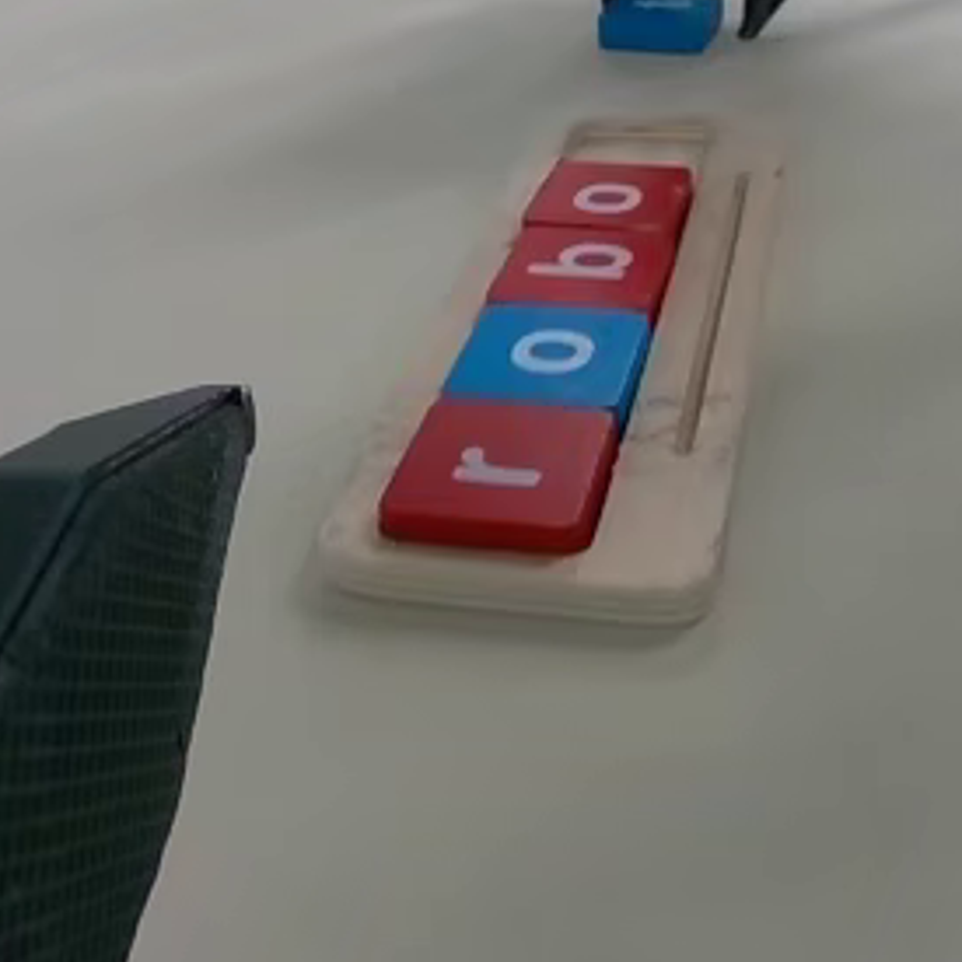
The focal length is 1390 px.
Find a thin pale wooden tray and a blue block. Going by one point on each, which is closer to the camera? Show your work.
Thin pale wooden tray: pixel (645, 575), depth ~ 21.6 cm
Blue block: pixel (568, 358), depth ~ 25.9 cm
Comparison: 21.6 < 25.9
Answer: thin pale wooden tray
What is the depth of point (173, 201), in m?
0.355
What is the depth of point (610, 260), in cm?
29.1
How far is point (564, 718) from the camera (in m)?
0.200
